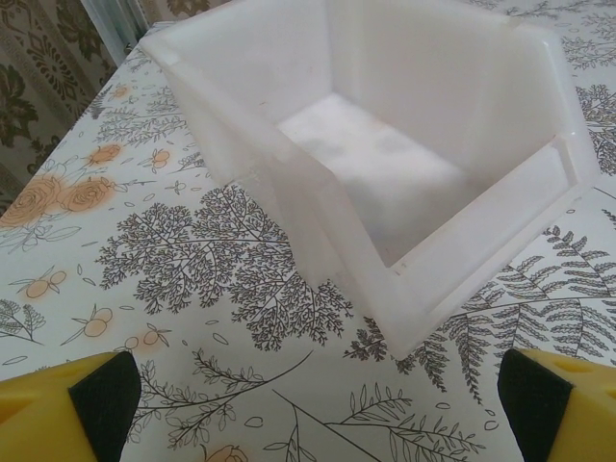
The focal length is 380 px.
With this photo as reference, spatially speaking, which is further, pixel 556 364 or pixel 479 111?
pixel 479 111

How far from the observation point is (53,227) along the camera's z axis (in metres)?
0.223

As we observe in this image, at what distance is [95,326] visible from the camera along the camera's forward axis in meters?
0.178

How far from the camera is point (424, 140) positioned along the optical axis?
22.3 centimetres

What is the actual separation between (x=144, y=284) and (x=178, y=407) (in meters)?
0.066

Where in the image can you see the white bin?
[251, 105]

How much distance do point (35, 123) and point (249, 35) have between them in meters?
0.246

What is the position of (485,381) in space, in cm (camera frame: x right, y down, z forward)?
(6.7, 5.7, 14.2)

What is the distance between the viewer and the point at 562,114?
0.148 metres

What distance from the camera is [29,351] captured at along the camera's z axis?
174 millimetres

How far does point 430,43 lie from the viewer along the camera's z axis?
0.592ft

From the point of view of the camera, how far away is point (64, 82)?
1.184ft

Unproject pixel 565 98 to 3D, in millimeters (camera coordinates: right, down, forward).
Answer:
(100, -52, 146)

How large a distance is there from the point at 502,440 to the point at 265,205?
5.80 inches

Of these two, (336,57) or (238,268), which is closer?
(238,268)

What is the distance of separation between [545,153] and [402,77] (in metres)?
0.091

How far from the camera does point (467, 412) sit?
13.7cm

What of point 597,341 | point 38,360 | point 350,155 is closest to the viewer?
point 597,341
